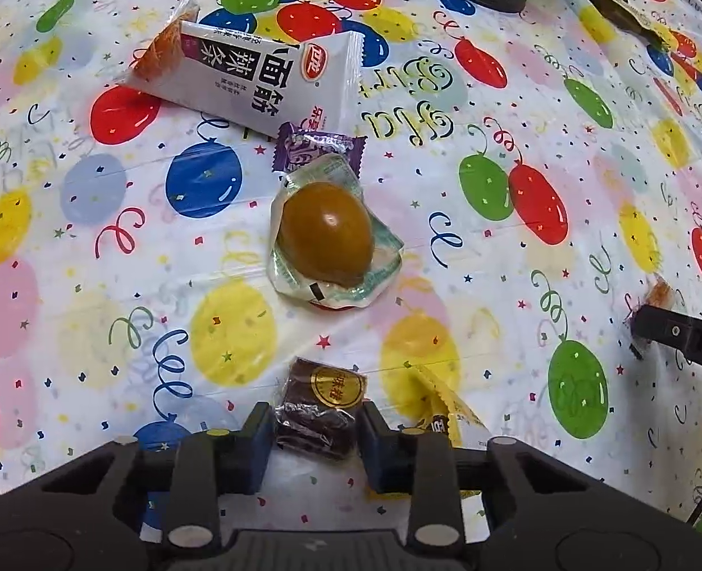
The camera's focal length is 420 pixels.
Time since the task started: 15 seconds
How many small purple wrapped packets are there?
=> Just one.
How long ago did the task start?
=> The task started 15 seconds ago.
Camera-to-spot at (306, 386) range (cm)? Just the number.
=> 14.2
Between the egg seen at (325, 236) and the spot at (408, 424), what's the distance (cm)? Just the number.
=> 8.6
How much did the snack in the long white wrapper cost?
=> I can't tell its price from the photo.
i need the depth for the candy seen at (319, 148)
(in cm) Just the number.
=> 18.5
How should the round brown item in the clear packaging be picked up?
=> Grip it gently around the sides so that it isn't squashed and its packaging doesn't tear.
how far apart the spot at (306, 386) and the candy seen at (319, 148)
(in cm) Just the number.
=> 10.7
